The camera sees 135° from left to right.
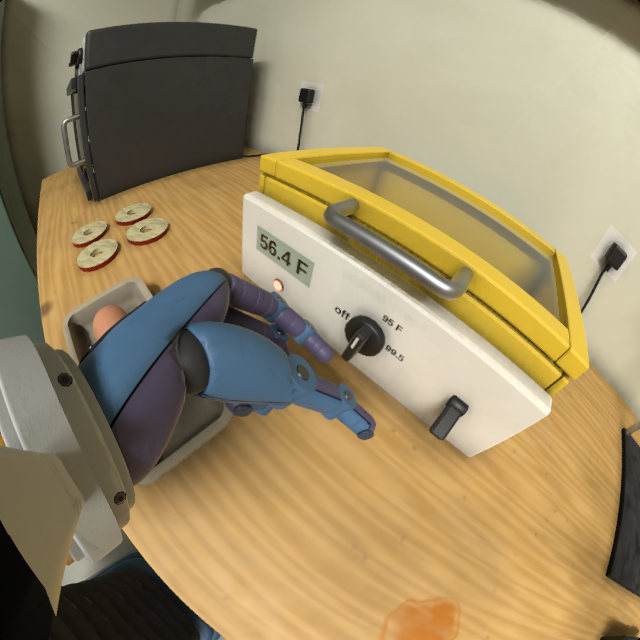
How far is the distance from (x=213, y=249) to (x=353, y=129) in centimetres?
43.2

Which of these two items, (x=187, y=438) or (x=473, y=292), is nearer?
(x=473, y=292)

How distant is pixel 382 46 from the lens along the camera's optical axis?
1.133 feet

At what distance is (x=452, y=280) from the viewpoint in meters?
0.149

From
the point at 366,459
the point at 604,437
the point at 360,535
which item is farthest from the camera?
the point at 604,437

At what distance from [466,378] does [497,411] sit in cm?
4.1

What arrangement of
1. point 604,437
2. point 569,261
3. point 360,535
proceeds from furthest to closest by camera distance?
point 569,261
point 604,437
point 360,535

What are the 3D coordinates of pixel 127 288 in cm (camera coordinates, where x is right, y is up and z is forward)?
(-21.8, 3.6, 25.3)

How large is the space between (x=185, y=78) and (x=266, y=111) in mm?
302

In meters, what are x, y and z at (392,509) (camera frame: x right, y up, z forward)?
(0.061, -0.158, 0.183)

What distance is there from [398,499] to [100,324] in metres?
0.307

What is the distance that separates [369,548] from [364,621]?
0.226ft

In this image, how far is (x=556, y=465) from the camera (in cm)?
21.9

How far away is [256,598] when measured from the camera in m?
0.119

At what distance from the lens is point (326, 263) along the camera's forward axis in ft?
0.739

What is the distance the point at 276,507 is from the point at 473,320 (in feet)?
0.674

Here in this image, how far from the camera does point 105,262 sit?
0.295 m

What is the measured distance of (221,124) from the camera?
52.3 centimetres

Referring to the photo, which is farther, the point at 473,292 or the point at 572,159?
the point at 572,159

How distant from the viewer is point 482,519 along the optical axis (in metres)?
0.178

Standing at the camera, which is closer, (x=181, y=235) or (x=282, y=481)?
(x=282, y=481)

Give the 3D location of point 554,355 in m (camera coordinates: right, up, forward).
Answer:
(0.166, -0.025, 0.141)

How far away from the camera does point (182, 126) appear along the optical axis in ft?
1.486
